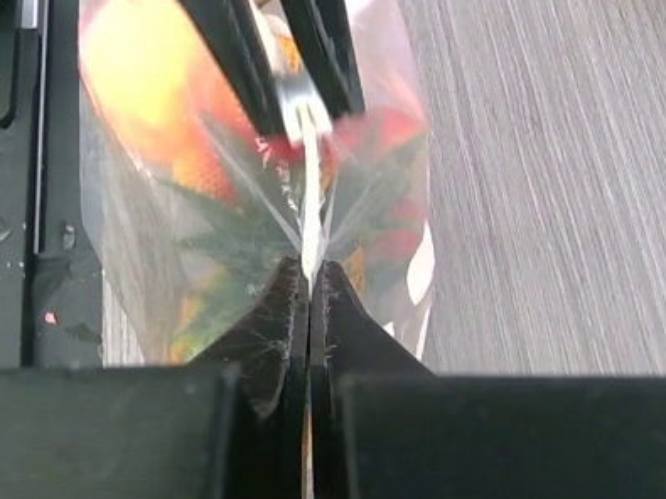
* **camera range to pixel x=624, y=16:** 46.0 cm.
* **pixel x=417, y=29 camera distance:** 43.8 cm.
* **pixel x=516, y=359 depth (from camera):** 38.4 cm.
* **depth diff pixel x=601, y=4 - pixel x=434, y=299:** 7.3 cm.
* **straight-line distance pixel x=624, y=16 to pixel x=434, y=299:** 25.6 cm.
